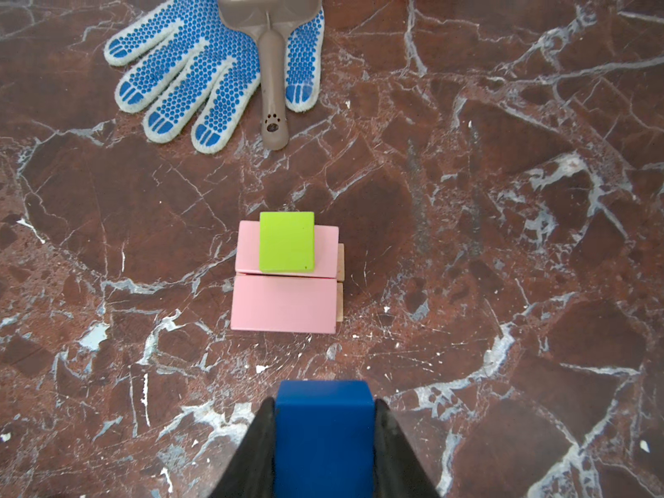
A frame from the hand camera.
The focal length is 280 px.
more remote of the blue cube @ (x=325, y=431) and the green cube @ (x=286, y=241): The green cube.
depth of the grey scoop @ (x=272, y=65): 224mm.
farther-by the blue dotted glove @ (x=208, y=74) vs point (x=295, y=291): 62mm.
the tower @ (x=286, y=276) depth value: 165mm.
estimated depth of point (x=485, y=442): 199mm.
